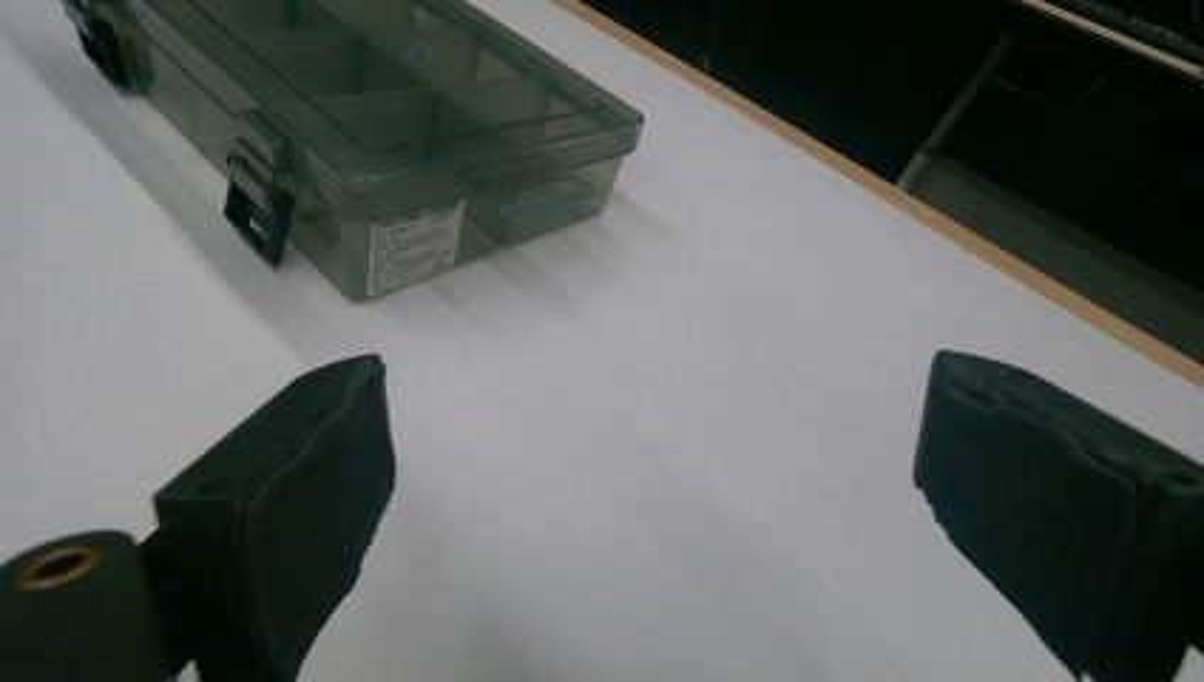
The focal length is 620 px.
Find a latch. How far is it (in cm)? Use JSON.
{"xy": [262, 206], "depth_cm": 18.1}
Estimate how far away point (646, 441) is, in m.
0.190
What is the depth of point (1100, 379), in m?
0.307
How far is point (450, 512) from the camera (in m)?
0.154
